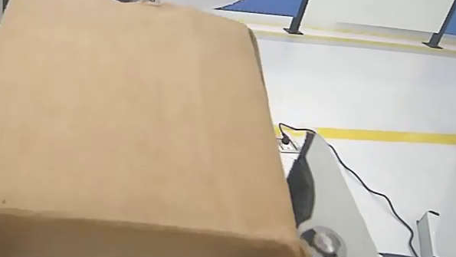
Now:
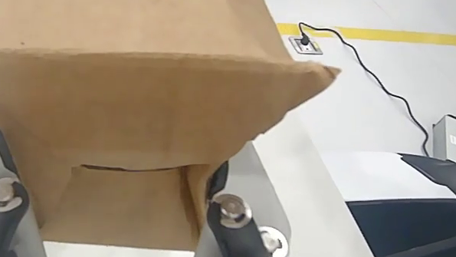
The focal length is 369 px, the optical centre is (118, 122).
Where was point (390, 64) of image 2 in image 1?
[369, 161]
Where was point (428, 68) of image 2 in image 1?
[406, 165]
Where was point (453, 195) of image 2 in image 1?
out of view
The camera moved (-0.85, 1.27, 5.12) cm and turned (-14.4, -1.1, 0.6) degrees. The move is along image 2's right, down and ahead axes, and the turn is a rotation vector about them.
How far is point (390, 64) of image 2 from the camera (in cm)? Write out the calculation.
Match in image 1: (369, 161)
Lens distortion: too large to triangulate
Depth by eye ≈ 159.0 cm
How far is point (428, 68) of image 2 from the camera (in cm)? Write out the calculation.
Match in image 1: (406, 165)
Lens distortion: too large to triangulate
Depth by eye ≈ 158.8 cm
